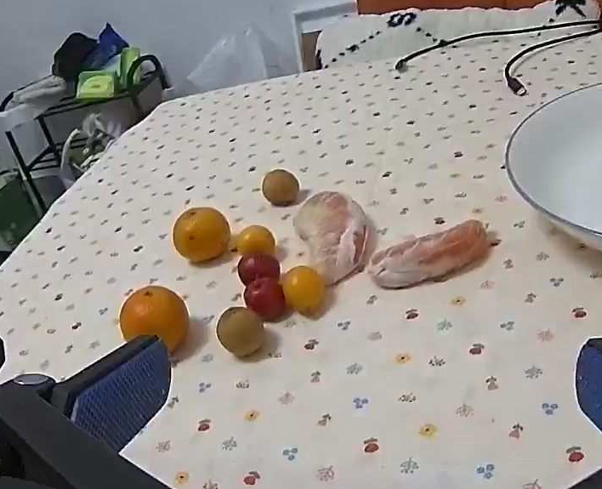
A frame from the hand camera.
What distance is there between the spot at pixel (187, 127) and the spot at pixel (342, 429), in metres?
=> ~0.469 m
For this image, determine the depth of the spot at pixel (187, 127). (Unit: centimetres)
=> ~68.1 cm
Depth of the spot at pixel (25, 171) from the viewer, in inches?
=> ~88.1 in
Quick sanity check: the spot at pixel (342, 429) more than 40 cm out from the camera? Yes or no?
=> no
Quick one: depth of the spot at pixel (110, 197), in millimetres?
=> ~582 mm
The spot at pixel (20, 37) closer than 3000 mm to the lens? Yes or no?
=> yes
